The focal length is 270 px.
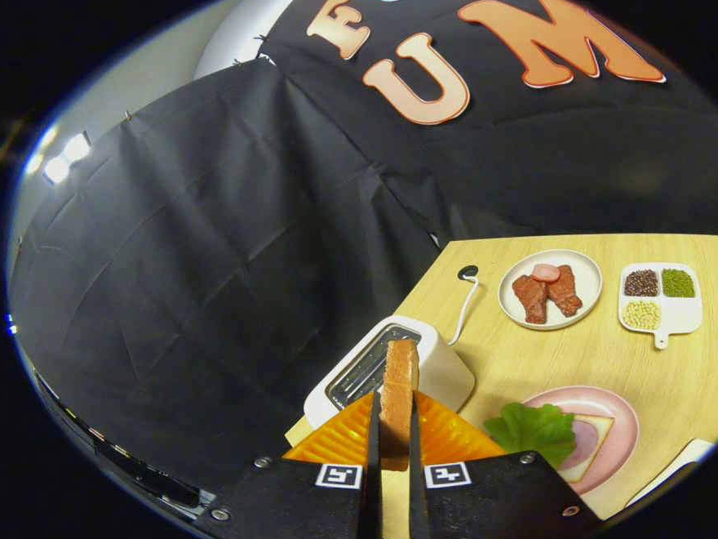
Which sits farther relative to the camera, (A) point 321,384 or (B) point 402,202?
(B) point 402,202

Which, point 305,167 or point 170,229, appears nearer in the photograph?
point 170,229

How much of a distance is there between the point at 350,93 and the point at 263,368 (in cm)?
118.0

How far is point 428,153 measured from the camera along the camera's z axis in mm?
827

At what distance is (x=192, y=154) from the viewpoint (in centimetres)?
75.0

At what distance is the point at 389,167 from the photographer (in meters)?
1.014

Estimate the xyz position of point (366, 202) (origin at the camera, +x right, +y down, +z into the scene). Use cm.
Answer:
(2.6, -31.3, 105.6)

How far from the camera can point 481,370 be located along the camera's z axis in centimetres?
38.0

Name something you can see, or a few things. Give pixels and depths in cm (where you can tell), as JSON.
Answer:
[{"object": "leafy greens", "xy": [530, 429], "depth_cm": 21.3}, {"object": "pink plate", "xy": [620, 413]}, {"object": "white toaster", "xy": [436, 367], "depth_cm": 29.3}, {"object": "wooden table", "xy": [681, 371]}]

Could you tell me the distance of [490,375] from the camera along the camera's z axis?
360 millimetres

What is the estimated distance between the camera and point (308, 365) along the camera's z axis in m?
0.937

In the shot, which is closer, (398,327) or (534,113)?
(398,327)

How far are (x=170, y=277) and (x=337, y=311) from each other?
2.091 feet

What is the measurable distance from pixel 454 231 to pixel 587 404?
950mm

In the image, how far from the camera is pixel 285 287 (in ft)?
3.031

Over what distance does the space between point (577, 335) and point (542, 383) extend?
107mm

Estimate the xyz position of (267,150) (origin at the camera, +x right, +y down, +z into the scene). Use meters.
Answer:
(-0.363, -0.518, 0.891)

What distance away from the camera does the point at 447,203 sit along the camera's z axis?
99.7 cm
